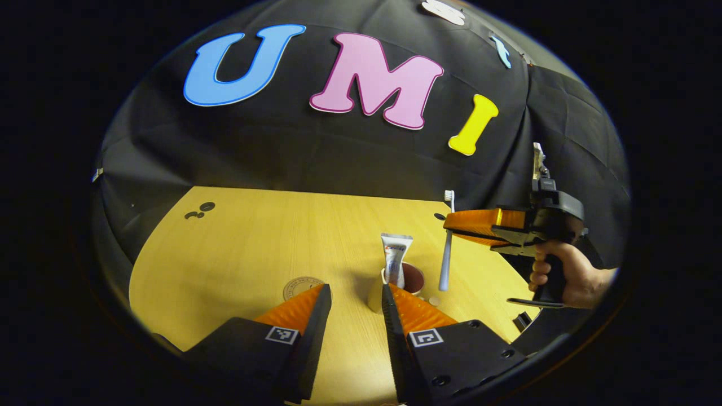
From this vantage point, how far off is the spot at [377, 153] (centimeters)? About 57.1 cm.
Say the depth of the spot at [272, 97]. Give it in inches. That's 13.7 in.
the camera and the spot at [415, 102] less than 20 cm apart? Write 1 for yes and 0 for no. 0
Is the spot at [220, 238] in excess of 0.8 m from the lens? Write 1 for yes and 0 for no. 0
